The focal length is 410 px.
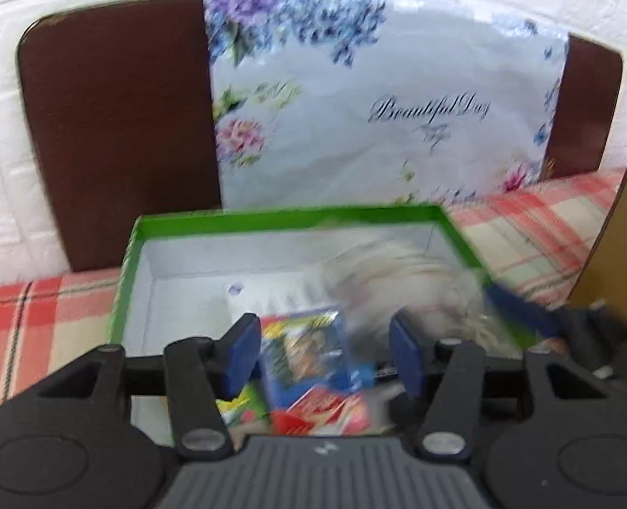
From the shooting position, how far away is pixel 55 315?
12.50 inches

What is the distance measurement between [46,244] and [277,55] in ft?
0.97

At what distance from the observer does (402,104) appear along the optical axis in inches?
15.46

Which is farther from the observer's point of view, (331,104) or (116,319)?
(331,104)

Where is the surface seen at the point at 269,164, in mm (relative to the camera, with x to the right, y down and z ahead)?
(-42, -85, 377)

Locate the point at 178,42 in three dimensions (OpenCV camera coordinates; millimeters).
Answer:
(-110, -168, 283)

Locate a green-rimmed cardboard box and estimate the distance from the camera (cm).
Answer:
[279,218], 34.3 cm

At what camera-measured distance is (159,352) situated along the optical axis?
0.977ft

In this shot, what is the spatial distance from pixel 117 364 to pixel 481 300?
258 mm

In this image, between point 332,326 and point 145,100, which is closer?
point 332,326

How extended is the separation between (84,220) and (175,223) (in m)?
0.10

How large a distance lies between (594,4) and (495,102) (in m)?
0.29

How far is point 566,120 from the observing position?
0.51 meters

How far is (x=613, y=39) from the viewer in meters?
0.48

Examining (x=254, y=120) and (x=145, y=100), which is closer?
(x=145, y=100)

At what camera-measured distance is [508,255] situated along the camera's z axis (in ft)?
1.35

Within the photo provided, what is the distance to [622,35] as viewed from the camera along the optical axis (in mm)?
485

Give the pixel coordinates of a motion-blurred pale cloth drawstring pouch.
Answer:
[410,280]

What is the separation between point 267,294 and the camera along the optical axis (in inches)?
12.23
